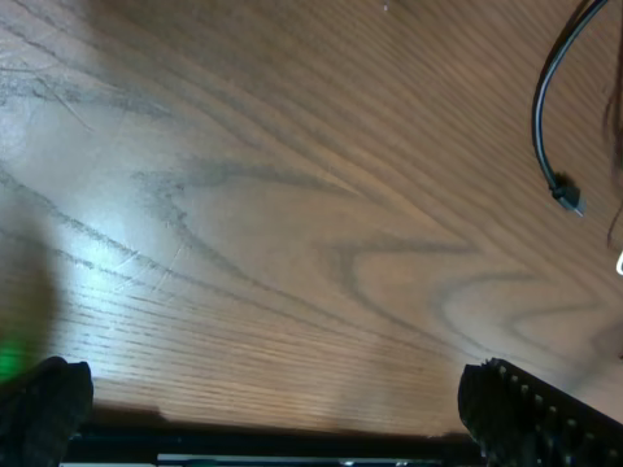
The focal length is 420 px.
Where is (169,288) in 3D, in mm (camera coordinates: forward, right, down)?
(217, -75, 29)

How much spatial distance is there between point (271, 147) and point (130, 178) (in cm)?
6.4

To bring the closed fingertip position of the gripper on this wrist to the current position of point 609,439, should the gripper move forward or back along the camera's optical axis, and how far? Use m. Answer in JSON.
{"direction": "back", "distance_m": 0.030}

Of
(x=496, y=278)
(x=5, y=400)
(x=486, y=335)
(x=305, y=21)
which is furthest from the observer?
(x=486, y=335)

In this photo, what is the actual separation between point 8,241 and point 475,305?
0.30m

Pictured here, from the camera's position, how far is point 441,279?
0.967 ft

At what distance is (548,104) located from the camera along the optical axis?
0.788 feet

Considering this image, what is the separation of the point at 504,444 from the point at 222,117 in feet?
0.49

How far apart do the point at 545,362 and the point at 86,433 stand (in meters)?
0.41

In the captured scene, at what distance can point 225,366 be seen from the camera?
265 mm

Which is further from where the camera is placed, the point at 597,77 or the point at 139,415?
the point at 139,415

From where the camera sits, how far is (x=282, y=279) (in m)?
0.24

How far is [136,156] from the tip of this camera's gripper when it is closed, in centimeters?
12.2

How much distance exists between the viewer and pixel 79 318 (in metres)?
0.21

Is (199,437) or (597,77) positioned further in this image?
(199,437)

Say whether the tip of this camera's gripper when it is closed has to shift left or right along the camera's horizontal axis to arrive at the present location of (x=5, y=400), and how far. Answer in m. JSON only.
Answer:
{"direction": "left", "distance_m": 0.045}

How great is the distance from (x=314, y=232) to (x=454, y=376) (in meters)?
0.23

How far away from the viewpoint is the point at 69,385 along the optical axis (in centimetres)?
9.0

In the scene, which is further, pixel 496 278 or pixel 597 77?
pixel 496 278

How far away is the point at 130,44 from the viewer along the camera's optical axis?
149mm

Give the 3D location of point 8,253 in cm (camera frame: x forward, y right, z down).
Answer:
(17.5, -13.4, 0.9)

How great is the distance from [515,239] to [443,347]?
0.341 feet

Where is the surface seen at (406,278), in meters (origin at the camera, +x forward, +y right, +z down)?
(0.281, 0.062, 0.029)

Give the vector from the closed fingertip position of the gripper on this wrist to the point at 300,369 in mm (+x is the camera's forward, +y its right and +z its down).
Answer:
(200, 0, 61)

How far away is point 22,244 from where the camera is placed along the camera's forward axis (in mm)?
175

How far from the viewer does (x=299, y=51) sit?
0.571 feet

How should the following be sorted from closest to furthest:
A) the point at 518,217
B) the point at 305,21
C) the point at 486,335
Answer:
1. the point at 305,21
2. the point at 518,217
3. the point at 486,335
